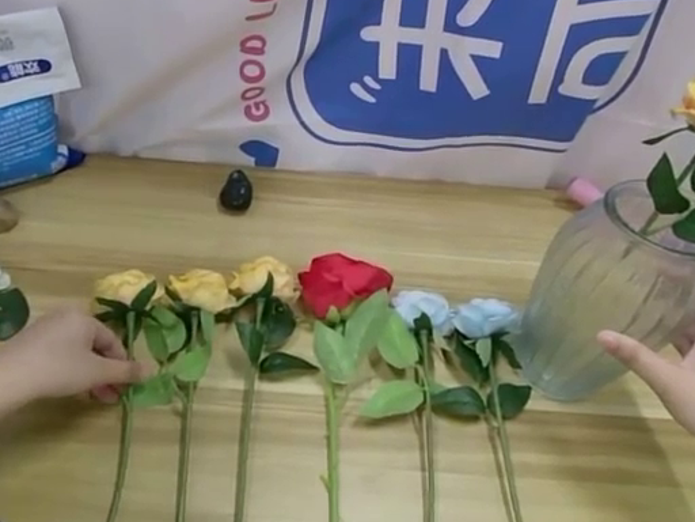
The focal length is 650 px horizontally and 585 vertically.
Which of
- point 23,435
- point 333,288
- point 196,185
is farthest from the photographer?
point 196,185

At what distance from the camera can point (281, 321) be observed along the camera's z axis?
544mm

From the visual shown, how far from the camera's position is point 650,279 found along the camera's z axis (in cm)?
43.1

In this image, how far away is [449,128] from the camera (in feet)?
2.209

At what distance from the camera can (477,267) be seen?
2.080 ft

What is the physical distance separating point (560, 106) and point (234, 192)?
12.98 inches

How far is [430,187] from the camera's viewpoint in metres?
0.729

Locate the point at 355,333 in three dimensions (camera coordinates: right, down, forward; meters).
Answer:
(0.006, 0.061, 0.512)

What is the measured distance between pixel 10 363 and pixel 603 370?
398mm

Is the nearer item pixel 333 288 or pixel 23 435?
pixel 23 435

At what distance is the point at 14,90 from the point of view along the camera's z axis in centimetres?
55.2

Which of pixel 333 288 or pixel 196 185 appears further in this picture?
pixel 196 185

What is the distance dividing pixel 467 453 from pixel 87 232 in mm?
382

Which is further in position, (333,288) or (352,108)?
(352,108)

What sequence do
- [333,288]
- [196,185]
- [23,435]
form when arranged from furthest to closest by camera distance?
[196,185] > [333,288] > [23,435]

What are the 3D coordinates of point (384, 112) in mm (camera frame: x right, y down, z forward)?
(38, -171, 669)

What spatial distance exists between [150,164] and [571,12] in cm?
43.9

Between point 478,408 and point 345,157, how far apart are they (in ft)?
1.075

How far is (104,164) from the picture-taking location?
0.670 meters

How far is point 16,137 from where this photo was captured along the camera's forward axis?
567 millimetres

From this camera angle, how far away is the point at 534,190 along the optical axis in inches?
29.33

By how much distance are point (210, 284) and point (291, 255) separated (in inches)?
4.01

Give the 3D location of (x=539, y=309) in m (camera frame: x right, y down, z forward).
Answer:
(0.137, 0.037, 0.492)
